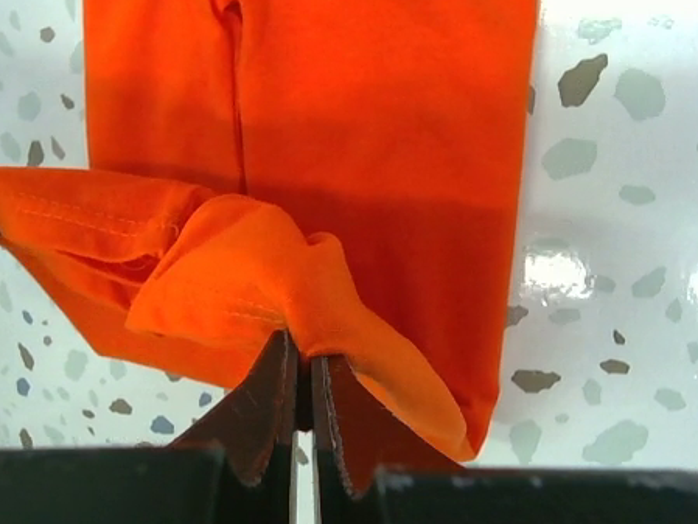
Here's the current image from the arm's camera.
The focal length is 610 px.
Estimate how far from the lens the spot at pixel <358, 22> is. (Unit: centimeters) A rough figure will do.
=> 23 cm
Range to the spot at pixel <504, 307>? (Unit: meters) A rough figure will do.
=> 0.25 m
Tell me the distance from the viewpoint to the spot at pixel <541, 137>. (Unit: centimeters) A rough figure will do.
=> 23 cm
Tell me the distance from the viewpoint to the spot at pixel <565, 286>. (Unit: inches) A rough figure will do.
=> 10 in
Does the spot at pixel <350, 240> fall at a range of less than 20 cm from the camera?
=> no
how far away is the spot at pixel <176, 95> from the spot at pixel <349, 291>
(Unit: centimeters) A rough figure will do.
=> 16 cm
